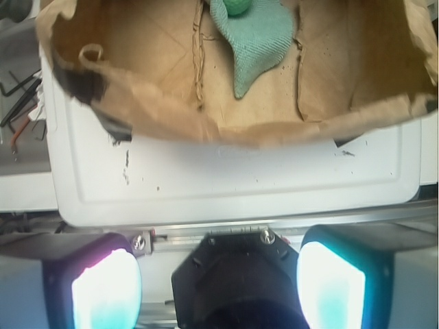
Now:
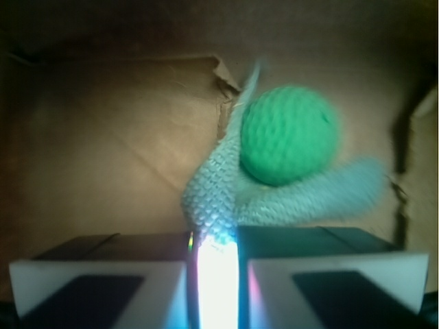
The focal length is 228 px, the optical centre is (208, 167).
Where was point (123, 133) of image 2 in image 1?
[162, 25]
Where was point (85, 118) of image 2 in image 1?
[145, 19]
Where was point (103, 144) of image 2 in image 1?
[154, 30]
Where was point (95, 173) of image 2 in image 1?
[151, 43]
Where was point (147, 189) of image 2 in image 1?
[174, 49]
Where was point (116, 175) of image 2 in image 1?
[160, 43]
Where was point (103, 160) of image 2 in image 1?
[154, 37]
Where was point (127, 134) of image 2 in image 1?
[164, 25]
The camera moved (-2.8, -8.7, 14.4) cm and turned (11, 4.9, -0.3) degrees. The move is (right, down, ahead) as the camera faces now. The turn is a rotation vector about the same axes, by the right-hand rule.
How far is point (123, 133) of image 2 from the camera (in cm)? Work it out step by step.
Match in image 1: (162, 25)
Lens distortion: too large to triangulate
Depth ~ 10.8 cm
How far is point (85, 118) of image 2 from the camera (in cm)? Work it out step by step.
Match in image 1: (145, 19)
Lens distortion: too large to triangulate
Depth ~ 10.8 cm
